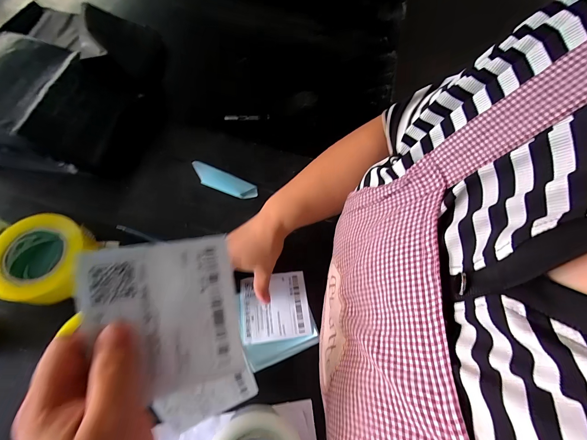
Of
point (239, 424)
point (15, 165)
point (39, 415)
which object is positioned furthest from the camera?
point (15, 165)

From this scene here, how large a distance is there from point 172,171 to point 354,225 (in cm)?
39.2

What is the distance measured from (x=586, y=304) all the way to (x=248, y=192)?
1.512 ft

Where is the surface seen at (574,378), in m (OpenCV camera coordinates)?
(0.119, 0.067, 0.119)

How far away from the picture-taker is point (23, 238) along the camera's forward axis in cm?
41.4

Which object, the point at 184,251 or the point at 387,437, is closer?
the point at 387,437

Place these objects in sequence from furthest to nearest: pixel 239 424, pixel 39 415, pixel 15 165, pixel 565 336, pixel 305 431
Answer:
1. pixel 15 165
2. pixel 305 431
3. pixel 239 424
4. pixel 39 415
5. pixel 565 336

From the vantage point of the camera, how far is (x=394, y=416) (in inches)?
7.04

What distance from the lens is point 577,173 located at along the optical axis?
0.15 metres

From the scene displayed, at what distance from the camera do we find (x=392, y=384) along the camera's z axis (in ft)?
0.60

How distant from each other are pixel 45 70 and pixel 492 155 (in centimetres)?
71.2

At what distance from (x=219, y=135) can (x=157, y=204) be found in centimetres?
19.1

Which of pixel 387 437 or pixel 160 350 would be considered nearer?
pixel 387 437

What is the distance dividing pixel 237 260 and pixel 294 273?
0.12 meters

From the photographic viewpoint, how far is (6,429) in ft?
1.20

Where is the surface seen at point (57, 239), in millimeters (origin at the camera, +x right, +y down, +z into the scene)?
(-358, 29, 427)

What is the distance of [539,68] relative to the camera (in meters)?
0.20

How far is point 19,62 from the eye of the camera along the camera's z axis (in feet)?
1.63

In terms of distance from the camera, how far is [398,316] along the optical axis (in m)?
0.20

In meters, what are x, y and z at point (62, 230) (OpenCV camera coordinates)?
(-0.352, 0.017, 0.429)

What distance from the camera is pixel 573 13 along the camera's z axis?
0.18 metres

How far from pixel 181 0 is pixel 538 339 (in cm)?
104.0

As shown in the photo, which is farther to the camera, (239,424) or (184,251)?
(239,424)
